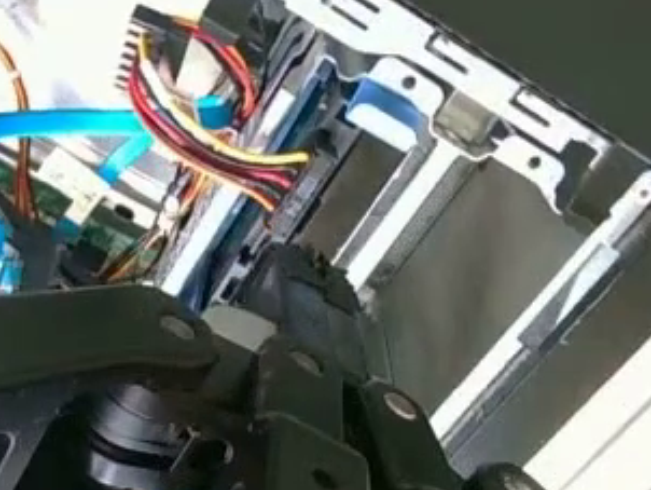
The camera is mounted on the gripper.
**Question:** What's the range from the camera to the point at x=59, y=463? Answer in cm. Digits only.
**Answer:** 10.1

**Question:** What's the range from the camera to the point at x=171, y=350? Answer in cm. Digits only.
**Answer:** 10.9

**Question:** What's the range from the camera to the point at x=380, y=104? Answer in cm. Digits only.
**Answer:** 20.2

